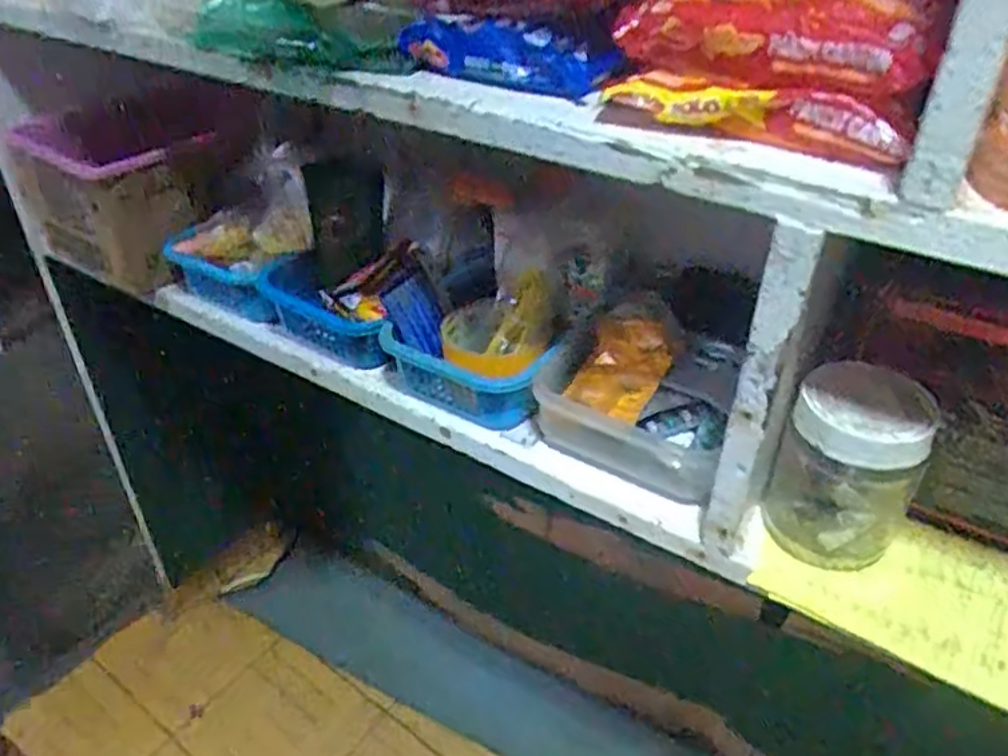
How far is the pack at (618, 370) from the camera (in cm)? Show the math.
Edge pixels: (650, 318), (601, 412)
Physical size ≈ 7.4 cm
Apparent size = √((650 − 601)² + (412 − 318)²) = 106 px
Focal length ≈ 770 px
Distance = focal length × physical size ÷ apparent size = 770 × 7.4 ÷ 106 = 53.8 cm
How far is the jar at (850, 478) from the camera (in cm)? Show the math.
Edge pixels: (883, 365), (817, 567)
Physical size ≈ 12.2 cm
Apparent size = √((883 − 817)² + (567 − 365)²) = 213 px
Distance = focal length × physical size ÷ apparent size = 770 × 12.2 ÷ 213 = 44.1 cm
